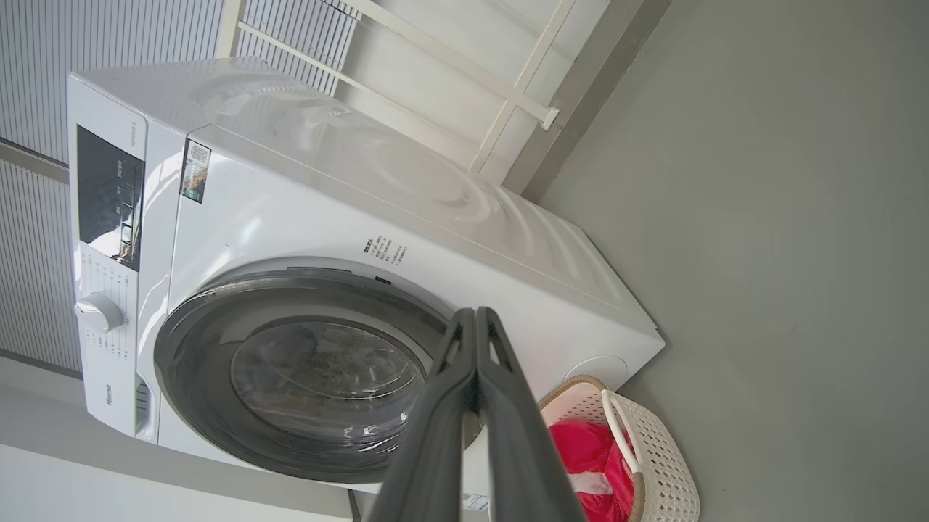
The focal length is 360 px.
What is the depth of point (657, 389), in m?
0.585
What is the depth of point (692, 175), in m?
0.685
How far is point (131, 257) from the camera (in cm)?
40.9
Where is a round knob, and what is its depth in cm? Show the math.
Pixel: (98, 313)
Edge pixels: (89, 294), (111, 330)
Size in pixels = sqrt((111 - 89)**2 + (330 - 294)**2) = 42 px
Real size ~ 5.2 cm
Distance from the camera = focal length * real size / size in pixels = 360 * 5.2 / 42 = 44.6 cm
